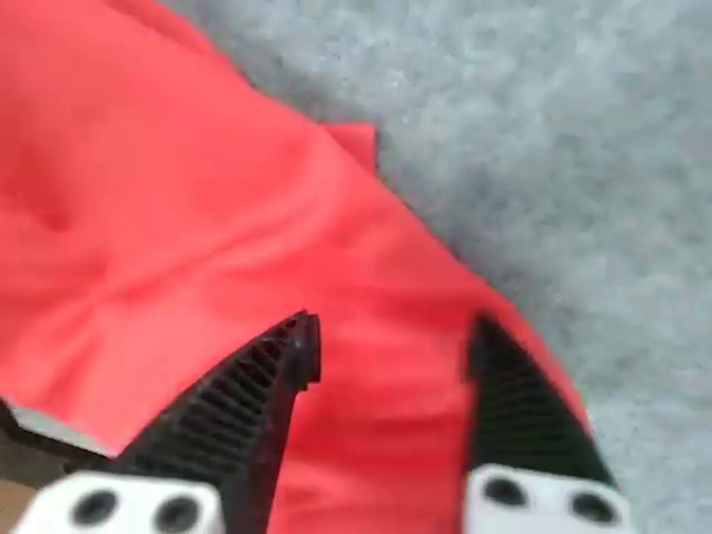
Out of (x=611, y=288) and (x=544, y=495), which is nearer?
(x=544, y=495)

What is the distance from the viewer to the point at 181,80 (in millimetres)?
130

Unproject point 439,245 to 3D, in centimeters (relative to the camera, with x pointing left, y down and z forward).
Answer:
(-2.6, -0.4, 14.8)

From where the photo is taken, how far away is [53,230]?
0.511 ft

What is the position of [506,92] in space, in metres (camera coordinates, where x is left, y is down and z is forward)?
(-0.040, -0.042, 0.129)

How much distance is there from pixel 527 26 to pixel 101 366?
0.564 ft

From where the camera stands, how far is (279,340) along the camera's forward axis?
12.0 centimetres

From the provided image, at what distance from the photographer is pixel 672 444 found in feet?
0.682

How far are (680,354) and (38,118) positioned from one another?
0.713ft

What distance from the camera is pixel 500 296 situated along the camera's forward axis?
0.538 ft

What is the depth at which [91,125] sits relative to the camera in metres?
0.134

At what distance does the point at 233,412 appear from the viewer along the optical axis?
96mm

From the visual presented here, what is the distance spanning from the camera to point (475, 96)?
0.130m

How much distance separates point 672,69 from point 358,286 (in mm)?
98

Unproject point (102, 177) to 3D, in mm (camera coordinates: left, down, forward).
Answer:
(69, -23, 143)

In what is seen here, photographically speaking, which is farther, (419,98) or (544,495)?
(419,98)

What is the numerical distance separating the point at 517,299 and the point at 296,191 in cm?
8.2

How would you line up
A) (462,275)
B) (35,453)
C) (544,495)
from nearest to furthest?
(544,495)
(462,275)
(35,453)

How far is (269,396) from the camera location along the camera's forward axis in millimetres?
101

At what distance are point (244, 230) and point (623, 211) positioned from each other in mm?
110

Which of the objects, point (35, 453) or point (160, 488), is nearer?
point (160, 488)

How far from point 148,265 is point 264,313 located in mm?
39

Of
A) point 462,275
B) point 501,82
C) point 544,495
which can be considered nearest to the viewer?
point 544,495
